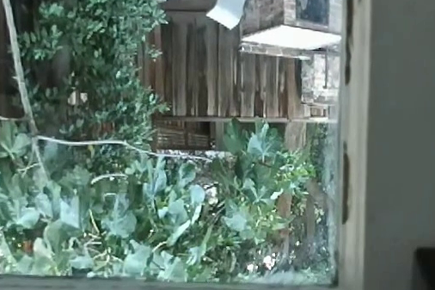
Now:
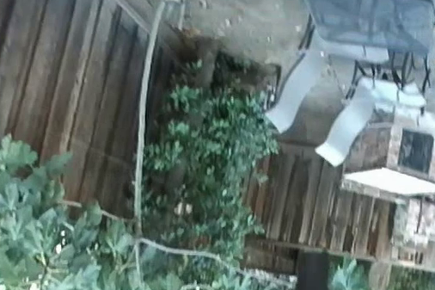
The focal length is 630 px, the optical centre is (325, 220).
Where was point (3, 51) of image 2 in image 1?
out of view
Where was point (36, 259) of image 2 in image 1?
out of view
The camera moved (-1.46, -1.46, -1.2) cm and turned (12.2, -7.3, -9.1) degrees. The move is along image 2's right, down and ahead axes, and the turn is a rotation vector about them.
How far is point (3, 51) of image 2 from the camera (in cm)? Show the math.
Same point in image 1: out of view, so can't triangulate
Depth ~ 390.1 cm
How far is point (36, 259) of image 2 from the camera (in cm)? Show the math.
Same point in image 1: out of view, so can't triangulate
Depth ~ 277.4 cm
